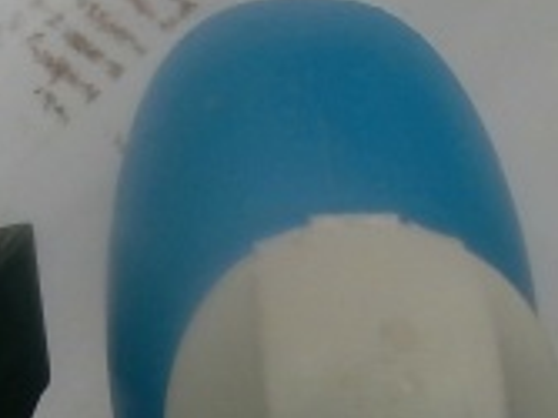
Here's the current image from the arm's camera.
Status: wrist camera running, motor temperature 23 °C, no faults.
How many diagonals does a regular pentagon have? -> A regular pentagon has five diagonals.
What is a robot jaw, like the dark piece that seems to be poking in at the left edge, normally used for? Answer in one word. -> Gripping
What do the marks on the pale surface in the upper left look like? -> They are a cluster of short, smudgy brown streaks.
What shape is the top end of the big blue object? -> A smooth, rounded arch
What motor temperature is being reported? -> 23 °C
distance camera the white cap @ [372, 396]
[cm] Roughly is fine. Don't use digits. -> Five centimetres.
